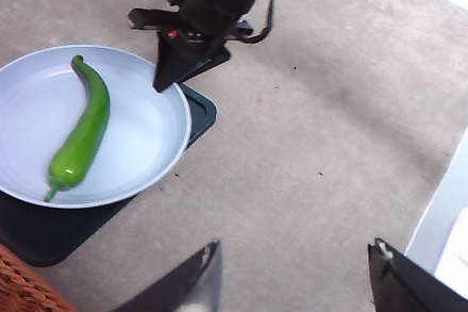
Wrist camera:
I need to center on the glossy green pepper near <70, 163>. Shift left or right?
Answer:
left
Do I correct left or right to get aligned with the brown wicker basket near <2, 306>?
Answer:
left
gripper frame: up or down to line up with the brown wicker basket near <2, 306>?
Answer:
down
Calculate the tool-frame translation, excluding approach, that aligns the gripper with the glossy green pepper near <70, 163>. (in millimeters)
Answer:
221 millimeters left and 98 millimeters down
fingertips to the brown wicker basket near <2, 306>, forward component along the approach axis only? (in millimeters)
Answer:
201 millimeters
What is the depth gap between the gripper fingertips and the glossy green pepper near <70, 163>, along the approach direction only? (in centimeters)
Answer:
32.6 centimeters
